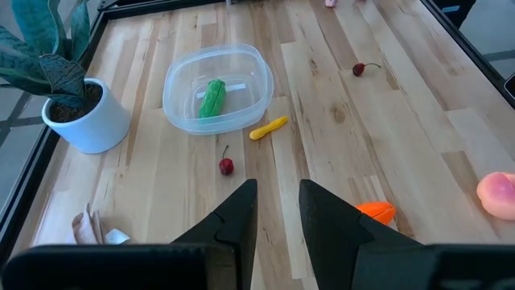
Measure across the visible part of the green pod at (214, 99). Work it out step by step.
True span ≈ 3.3 cm
Edges: (204, 96), (223, 103)
Apparent span = √((223 - 204)² + (103 - 96)²) = 20 px
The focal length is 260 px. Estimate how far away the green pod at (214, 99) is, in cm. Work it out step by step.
Depth = focal length × true span / apparent span = 260 × 3.3 / 20 = 42.9 cm
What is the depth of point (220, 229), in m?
0.065
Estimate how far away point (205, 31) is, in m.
0.583
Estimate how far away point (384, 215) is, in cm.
29.6
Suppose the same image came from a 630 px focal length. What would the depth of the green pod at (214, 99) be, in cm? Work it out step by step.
Depth = focal length × true span / apparent span = 630 × 3.3 / 20 = 104.0 cm
